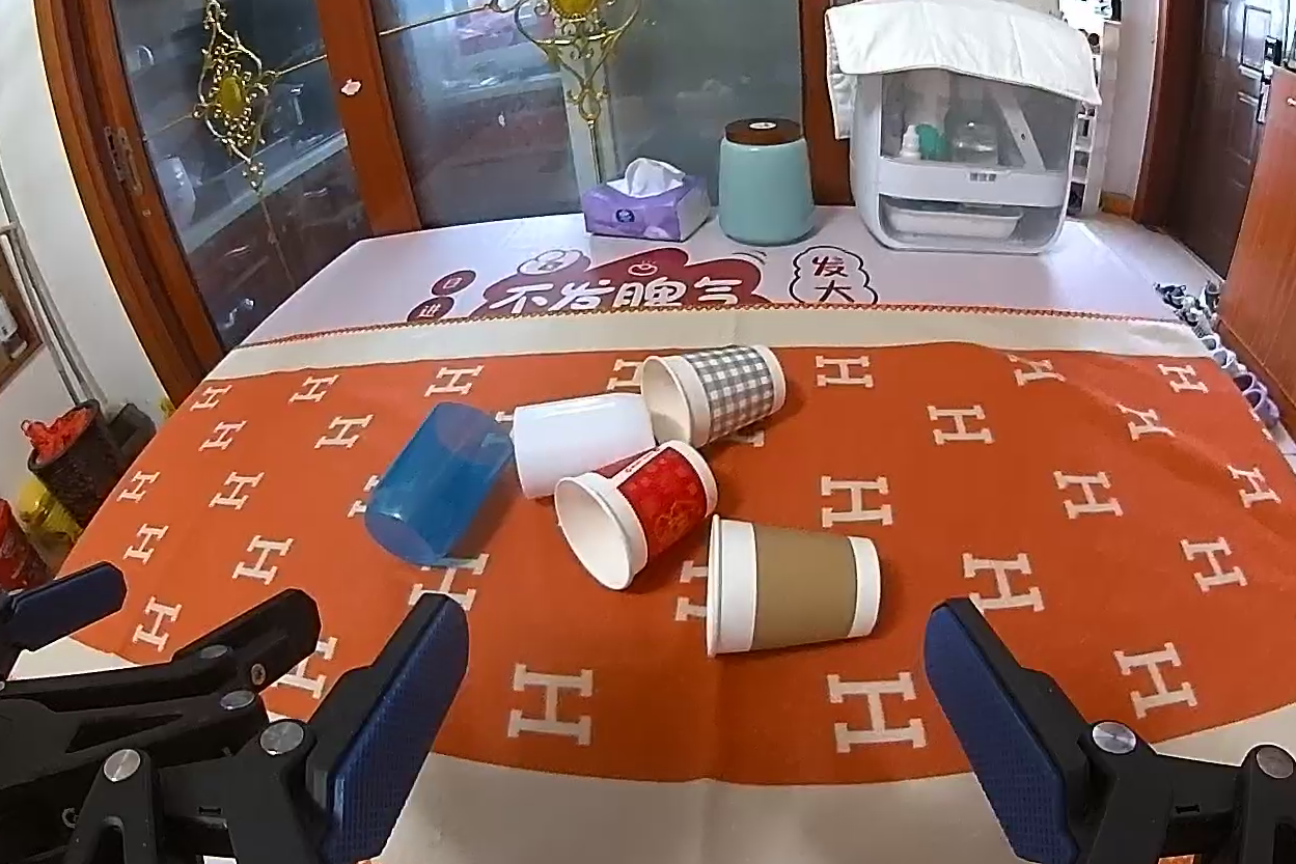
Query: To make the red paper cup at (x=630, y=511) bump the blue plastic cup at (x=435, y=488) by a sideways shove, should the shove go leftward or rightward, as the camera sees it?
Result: leftward
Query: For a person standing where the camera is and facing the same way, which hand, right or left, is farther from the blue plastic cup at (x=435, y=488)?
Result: right
